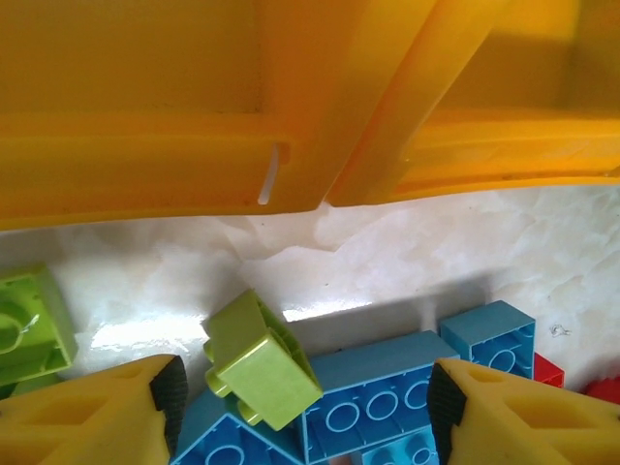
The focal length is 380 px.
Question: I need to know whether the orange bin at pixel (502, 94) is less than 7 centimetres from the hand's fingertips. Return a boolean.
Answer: false

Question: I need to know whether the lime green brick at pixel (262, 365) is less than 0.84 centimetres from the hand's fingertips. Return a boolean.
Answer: false

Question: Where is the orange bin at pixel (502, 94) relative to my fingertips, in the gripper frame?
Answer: 7.3 centimetres right, then 5.7 centimetres up, then 8.1 centimetres forward

